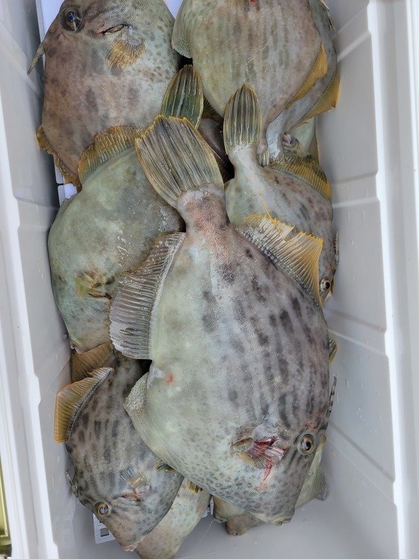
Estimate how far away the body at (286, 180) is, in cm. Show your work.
Endpoints: (243, 86), (323, 302)
True size ≈ 24.4 cm
Size in pixels = √((323 - 243)² + (302 - 86)²) = 230 px
Focal length ≈ 420 px
Distance from the camera = focal length × true size / size in pixels = 420 × 24.4 / 230 = 44.6 cm
